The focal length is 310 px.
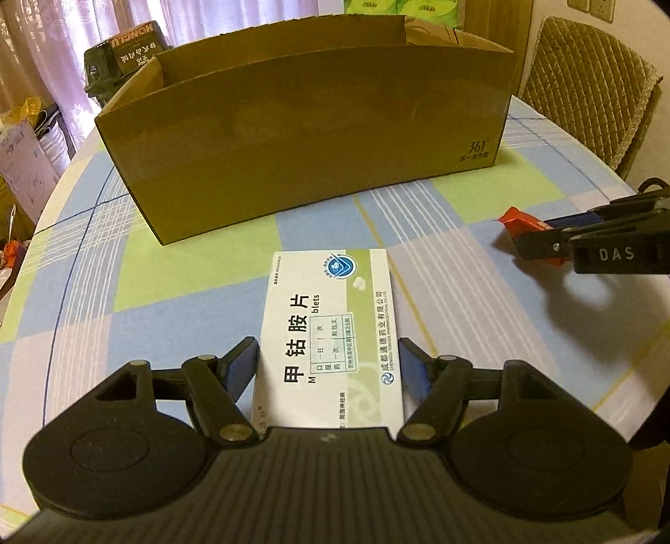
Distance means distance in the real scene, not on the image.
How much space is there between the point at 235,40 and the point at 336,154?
0.740 ft

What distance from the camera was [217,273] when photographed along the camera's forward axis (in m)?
0.217

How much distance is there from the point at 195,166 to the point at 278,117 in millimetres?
66

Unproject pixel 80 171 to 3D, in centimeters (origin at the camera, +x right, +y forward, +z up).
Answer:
(-38.8, 35.7, 15.0)

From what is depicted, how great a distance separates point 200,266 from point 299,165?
0.106m

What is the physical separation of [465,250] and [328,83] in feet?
0.497

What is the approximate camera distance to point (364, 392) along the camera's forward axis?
0.428ft

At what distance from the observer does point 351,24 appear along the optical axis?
0.304 m

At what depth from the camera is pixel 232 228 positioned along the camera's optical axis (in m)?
0.246

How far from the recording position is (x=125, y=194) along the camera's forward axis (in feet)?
0.979

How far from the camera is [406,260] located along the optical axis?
0.214m

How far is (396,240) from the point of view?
22.6 centimetres

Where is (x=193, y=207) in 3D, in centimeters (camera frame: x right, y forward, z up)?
(-10.4, 22.2, 4.6)

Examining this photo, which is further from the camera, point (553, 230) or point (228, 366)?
point (553, 230)

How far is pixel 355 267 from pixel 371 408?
0.076 m

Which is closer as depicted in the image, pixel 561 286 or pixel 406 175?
pixel 561 286

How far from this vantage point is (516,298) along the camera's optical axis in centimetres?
18.6

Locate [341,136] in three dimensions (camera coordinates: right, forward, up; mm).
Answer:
(9, 213, 95)

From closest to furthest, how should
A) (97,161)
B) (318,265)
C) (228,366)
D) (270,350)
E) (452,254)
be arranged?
(228,366) < (270,350) < (318,265) < (452,254) < (97,161)

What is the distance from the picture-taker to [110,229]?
263 millimetres

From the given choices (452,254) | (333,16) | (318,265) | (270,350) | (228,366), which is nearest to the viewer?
(228,366)

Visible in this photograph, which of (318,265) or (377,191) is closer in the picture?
(318,265)
